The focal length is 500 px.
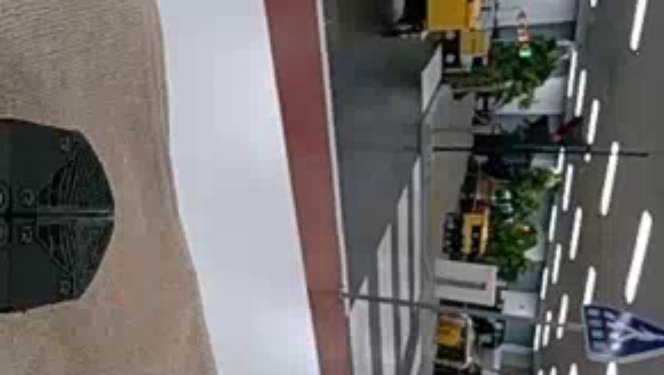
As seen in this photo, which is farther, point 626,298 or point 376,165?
point 626,298

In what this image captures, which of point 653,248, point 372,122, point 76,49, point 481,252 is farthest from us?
point 481,252

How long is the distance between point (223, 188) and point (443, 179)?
8.452 m

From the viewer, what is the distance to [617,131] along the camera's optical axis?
8.300m

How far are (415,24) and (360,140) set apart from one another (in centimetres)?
135.3

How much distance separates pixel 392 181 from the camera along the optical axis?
5.230 m

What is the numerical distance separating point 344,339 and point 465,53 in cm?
606.0

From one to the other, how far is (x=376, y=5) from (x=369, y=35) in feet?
1.132

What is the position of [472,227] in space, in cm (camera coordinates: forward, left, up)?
(922.5, -250.6, -73.7)

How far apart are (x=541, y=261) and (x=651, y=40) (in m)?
7.806

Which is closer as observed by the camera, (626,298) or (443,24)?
(443,24)

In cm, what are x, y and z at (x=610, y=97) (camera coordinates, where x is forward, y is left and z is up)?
(908.5, -472.5, 153.2)

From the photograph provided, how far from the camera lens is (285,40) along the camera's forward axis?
263.4 centimetres

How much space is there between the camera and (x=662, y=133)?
612.6 cm

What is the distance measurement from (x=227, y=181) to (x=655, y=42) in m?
7.820

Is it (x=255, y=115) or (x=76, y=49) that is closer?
(x=76, y=49)

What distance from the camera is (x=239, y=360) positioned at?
444 mm

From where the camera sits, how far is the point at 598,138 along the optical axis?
9.778 meters

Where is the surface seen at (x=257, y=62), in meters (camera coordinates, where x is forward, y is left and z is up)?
(0.441, 0.067, 0.110)

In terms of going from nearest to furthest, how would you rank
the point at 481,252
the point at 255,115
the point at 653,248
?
the point at 255,115
the point at 653,248
the point at 481,252

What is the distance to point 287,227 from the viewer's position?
20.62 inches

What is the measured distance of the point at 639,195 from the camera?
6739mm

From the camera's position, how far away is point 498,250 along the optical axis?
33.309 feet
